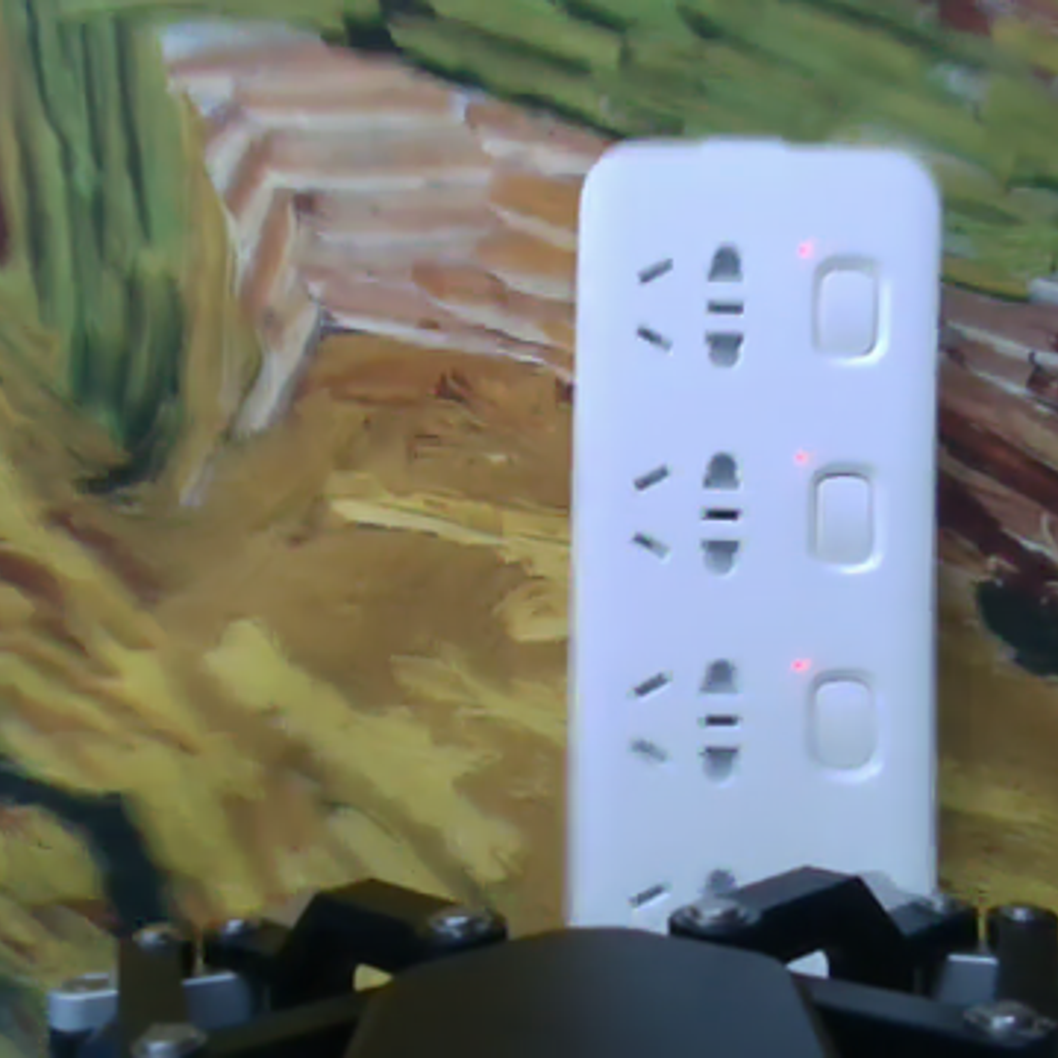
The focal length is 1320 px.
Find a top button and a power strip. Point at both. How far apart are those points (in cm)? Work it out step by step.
Top button: pixel (847, 283), depth ≈ 27.0 cm
Power strip: pixel (756, 239), depth ≈ 27.0 cm
Difference across the image ≈ 2.1 cm
Depth difference = 27.0 - 27.0 = 0.0 cm
Straight-line distance = sqrt(difference across the image^2 + depth difference^2) = sqrt(2.1^2 + 0.0^2) = 2.1 cm
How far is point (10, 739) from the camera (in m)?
0.29
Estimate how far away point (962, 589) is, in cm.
29.7
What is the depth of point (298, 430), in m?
0.29
